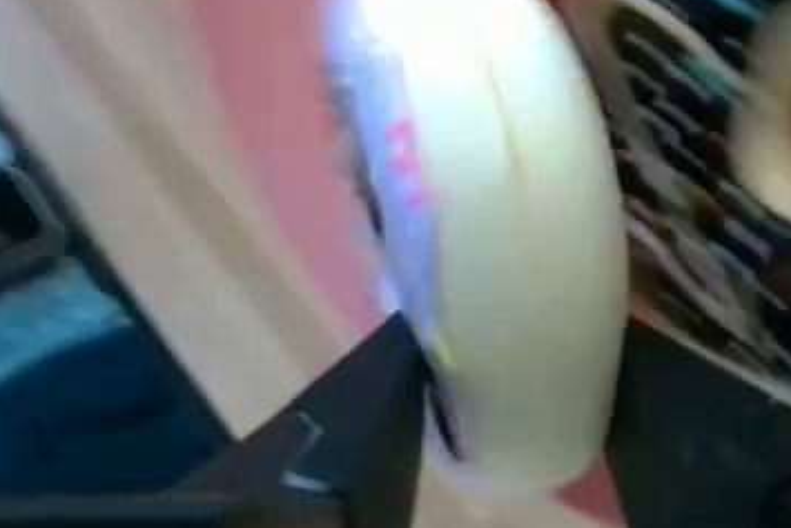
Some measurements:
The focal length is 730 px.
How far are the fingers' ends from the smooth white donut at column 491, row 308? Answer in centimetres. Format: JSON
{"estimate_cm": 2.7}

